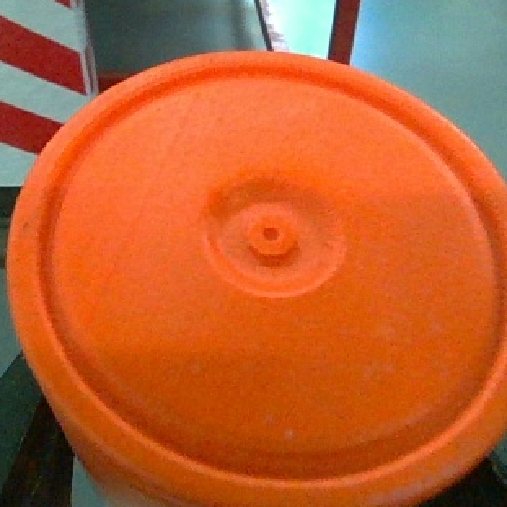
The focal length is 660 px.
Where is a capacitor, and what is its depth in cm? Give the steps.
Position in the image: (273, 276)
Endpoints: (53, 410), (497, 171)
Size in the image = √((497 − 53)² + (410 − 171)²) = 504 px
True size ≈ 4.8 cm
Distance from the camera = focal length × true size ÷ size in the image = 660 × 4.8 ÷ 504 = 6.3 cm
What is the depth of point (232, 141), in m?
0.064
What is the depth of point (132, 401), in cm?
6.1
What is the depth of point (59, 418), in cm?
6.3
